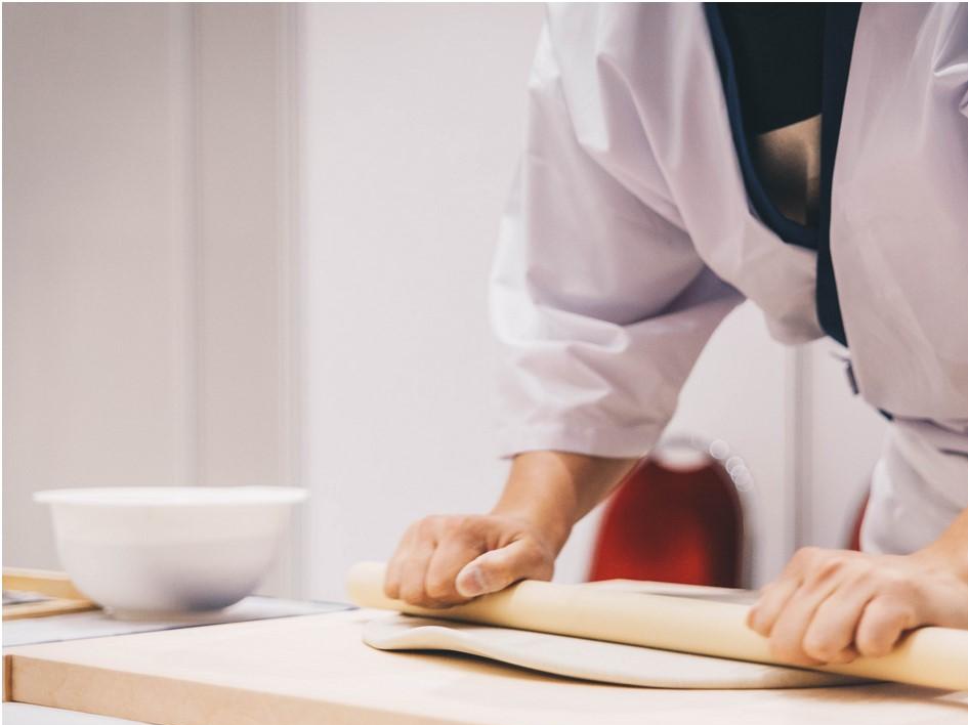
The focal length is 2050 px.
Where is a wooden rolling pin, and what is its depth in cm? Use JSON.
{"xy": [742, 642], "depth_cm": 124.7}
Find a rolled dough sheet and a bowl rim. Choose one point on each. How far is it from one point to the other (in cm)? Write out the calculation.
Rolled dough sheet: at (622, 654), depth ≈ 127.2 cm
Bowl rim: at (174, 495), depth ≈ 164.7 cm
Offset across the image ≈ 37.7 cm
Depth offset = 164.7 - 127.2 = 37.5 cm
Distance = √(offset across the image² + depth offset²) = √(37.7² + 37.5²) = 53.2 cm
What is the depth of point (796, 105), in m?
1.526
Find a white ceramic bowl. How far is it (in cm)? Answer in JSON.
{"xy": [170, 545], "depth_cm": 151.4}
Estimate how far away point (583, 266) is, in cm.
171.6
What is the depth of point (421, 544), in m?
1.458
